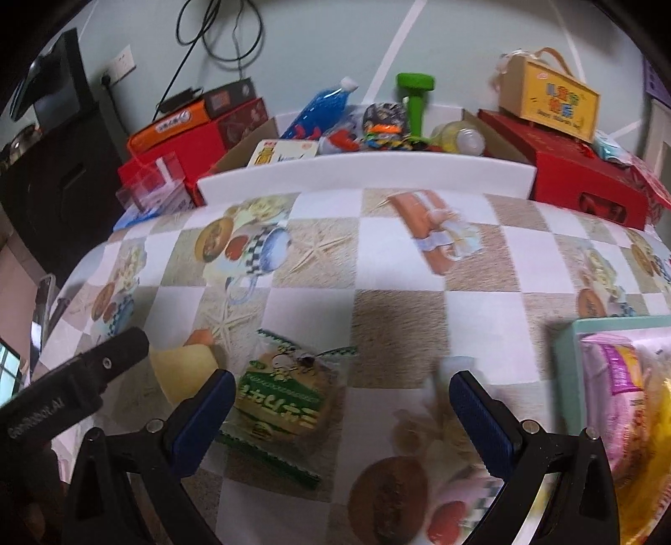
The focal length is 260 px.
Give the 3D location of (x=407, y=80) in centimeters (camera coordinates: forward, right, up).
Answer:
(32.7, 11.9, 38.3)

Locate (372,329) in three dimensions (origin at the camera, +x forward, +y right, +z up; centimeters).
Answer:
(15.6, 2.0, -2.0)

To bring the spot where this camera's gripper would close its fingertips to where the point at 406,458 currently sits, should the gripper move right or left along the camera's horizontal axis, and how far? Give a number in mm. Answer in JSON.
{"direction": "right", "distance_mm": 32}

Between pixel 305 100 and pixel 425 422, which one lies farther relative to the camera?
pixel 305 100

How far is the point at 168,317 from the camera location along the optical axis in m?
0.18

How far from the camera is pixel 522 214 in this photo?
191 mm

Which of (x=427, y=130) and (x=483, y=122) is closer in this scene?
(x=483, y=122)

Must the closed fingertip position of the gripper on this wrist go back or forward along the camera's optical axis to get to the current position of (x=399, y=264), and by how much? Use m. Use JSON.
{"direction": "forward", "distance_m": 0.049}

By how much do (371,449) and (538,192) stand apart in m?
0.36

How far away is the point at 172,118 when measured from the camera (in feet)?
0.97

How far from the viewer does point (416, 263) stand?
17.7 centimetres

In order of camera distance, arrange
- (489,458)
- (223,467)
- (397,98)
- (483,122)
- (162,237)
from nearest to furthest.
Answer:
1. (489,458)
2. (223,467)
3. (162,237)
4. (483,122)
5. (397,98)

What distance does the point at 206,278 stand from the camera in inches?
7.75

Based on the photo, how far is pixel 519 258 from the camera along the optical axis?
6.57 inches

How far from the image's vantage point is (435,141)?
1.229 feet

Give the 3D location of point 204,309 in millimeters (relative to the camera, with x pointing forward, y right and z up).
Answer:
(182, -106, -10)

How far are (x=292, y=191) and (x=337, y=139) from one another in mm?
175

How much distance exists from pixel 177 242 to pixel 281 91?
42.5 cm

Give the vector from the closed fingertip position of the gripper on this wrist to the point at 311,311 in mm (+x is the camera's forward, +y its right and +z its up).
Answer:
(39, -20, 26)

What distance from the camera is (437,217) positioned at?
0.20m

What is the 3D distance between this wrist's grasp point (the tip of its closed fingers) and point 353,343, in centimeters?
2.5

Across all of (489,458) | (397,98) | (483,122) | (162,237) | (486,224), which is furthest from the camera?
(397,98)

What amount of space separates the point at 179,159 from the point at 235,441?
1.509ft

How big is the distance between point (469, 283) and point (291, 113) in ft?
1.69

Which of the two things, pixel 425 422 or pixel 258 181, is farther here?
pixel 258 181

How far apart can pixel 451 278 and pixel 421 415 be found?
0.09 meters

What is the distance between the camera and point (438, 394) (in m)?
0.13
